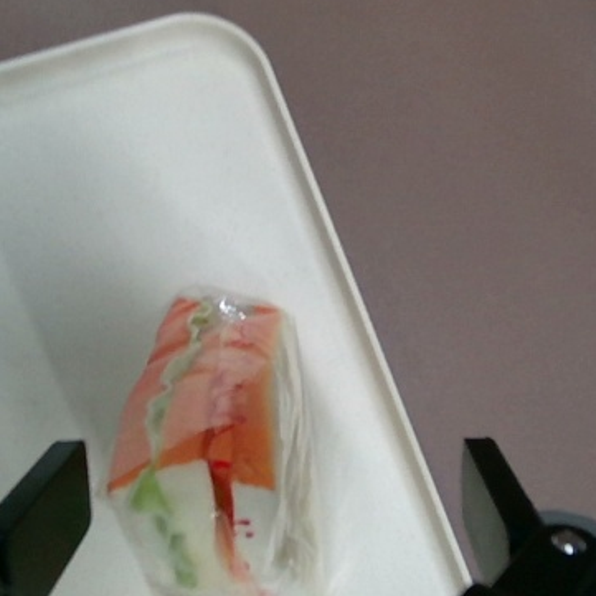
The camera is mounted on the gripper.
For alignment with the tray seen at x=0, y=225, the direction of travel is left.
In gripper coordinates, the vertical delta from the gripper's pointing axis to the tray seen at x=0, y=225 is 0.041 meters up.
